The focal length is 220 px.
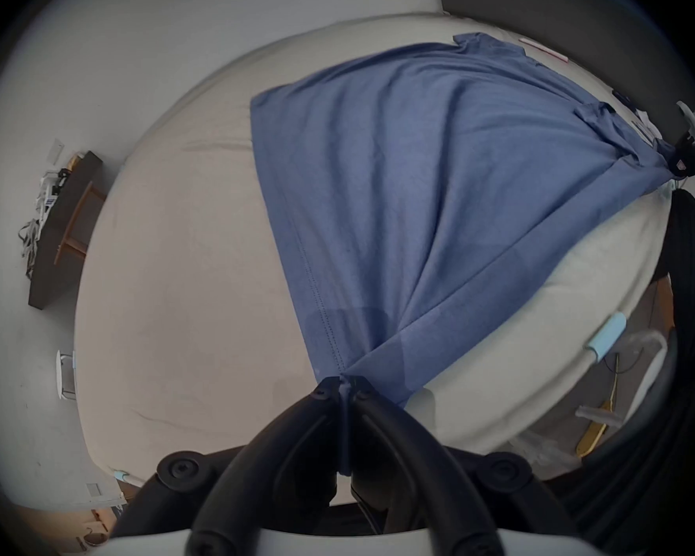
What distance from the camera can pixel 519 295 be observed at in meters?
0.122

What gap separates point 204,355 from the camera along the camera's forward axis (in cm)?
15.7

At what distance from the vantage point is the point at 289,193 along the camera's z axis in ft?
0.620

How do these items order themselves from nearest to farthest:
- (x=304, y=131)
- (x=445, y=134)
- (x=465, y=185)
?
(x=465, y=185) → (x=445, y=134) → (x=304, y=131)

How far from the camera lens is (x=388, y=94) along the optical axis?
0.215 meters

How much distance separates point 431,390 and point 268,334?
118 millimetres

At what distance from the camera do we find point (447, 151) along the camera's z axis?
0.555 feet

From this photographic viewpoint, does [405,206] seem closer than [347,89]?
Yes

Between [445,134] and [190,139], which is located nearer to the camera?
[445,134]

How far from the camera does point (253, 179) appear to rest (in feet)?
0.702

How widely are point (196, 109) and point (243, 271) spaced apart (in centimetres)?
71.3

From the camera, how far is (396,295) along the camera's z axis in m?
0.140

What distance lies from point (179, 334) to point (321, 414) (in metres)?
0.178

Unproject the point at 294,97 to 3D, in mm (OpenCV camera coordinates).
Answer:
(-79, -278, 264)

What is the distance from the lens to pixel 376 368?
119 millimetres

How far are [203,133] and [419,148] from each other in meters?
0.422

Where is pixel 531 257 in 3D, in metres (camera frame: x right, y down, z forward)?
(0.131, -0.015, 0.123)

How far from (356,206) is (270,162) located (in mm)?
124

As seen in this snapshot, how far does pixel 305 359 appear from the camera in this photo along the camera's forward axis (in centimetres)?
13.9

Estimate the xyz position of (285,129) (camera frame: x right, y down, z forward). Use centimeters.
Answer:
(-7.6, -18.6, 23.3)

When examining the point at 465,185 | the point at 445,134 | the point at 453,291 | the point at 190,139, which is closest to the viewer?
the point at 453,291

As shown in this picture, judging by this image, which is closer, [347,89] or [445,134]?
[445,134]

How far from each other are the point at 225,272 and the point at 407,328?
15.7 centimetres
